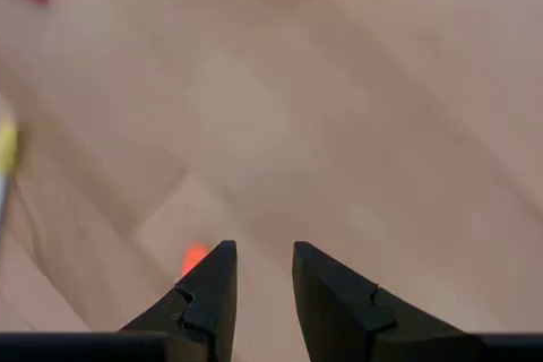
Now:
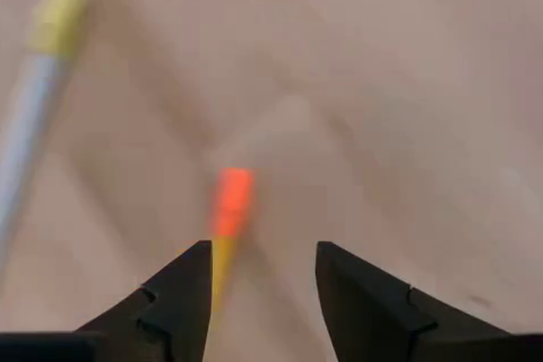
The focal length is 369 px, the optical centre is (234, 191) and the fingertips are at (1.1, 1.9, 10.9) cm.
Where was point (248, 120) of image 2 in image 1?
[158, 199]
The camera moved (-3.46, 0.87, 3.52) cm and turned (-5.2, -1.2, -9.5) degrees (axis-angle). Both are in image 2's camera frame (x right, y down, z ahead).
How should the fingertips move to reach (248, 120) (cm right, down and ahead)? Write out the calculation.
Same point in image 1: (158, 199)
Lens distortion: small
Corrected for the turn = (158, 199) rotated by (5.2, 1.2, 9.5) degrees = (168, 154)
Parallax in x = 168 − 248 = -80 px
Pixels from centre = 168 − 234 = -66 px
Depth = (focal length × move right − pixels from centre × move ahead) / parallax = (369 × (-3.46) − (-66) × 3.52) / (-80) = (-1276.74 − (-232.32)) / (-80) = -1044.42 / (-80) = 13.1 cm
Right of the camera = (x − centre x) × depth / focal length = (248 − 234) × 13.1 / 369 = 0.5 cm
Down from the camera = (y − centre y) × depth / focal length = (120 − 191) × 13.1 / 369 = -2.5 cm
Offset = (right, down, depth) − fingertips = (0.5, -2.5, 13.1) − (1.1, 1.9, 10.9) = (-0.6, -4.4, 2.2) cm
If I closed now, would that point be between the fingertips? no
